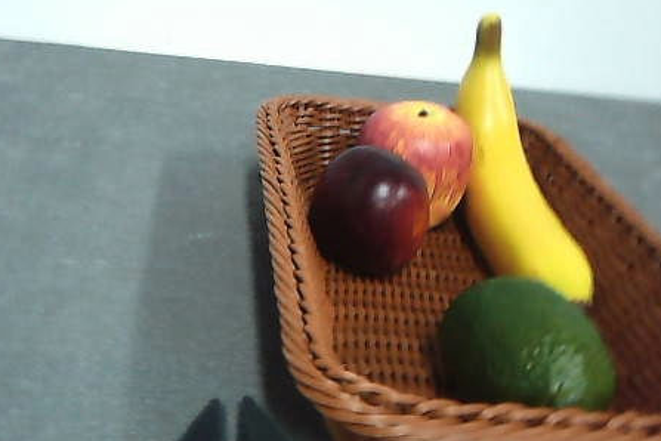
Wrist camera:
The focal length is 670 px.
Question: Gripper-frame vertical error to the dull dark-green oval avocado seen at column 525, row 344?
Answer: Go 4.5 centimetres down.

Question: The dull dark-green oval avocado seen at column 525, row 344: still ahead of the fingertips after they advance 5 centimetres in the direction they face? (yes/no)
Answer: yes

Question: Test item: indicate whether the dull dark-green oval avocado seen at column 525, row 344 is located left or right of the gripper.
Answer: Right, I think.

